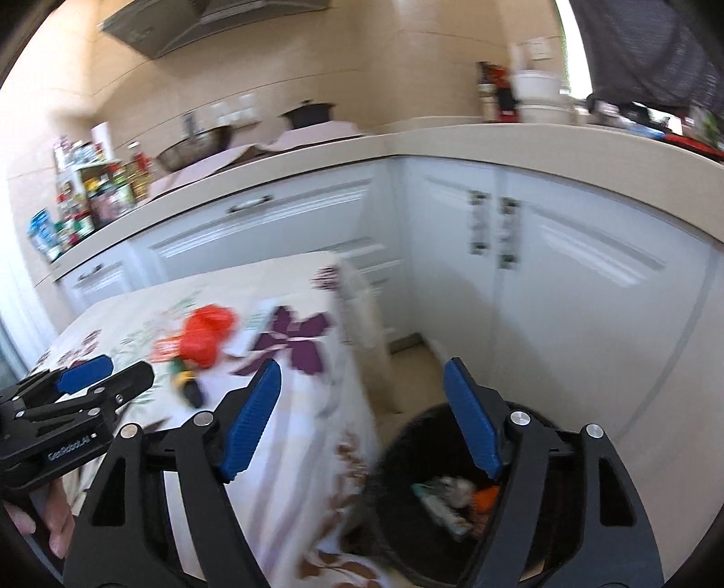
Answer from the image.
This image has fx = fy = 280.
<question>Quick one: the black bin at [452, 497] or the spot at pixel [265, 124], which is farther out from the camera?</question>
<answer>The spot at pixel [265, 124] is farther.</answer>
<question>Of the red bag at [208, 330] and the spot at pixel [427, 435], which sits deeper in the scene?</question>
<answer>The more distant is the spot at pixel [427, 435].</answer>
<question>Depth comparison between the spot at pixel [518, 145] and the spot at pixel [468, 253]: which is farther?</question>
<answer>The spot at pixel [468, 253], I'd say.</answer>
